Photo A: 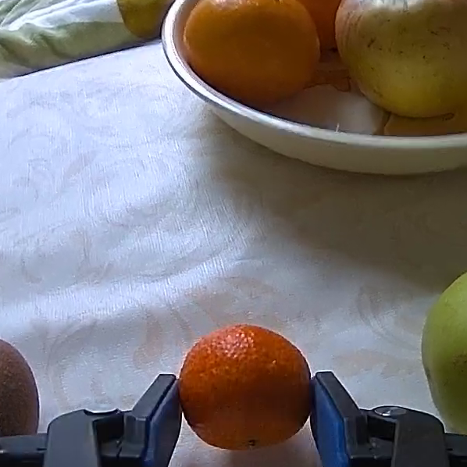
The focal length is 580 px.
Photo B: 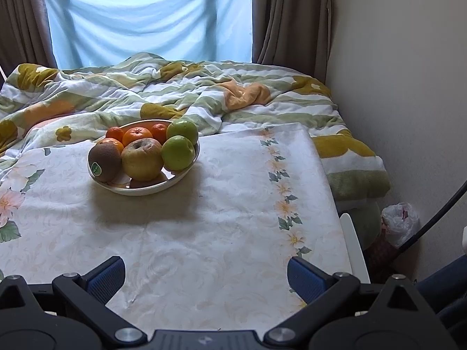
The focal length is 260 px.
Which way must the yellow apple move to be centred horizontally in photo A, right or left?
left
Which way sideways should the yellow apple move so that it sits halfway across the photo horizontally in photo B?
right
